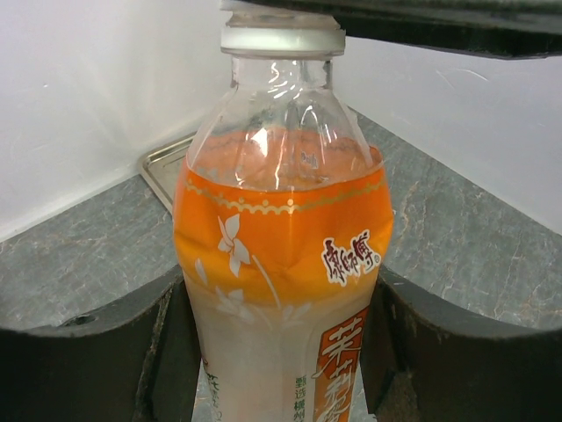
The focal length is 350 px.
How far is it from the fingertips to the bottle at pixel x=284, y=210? 3.0 in
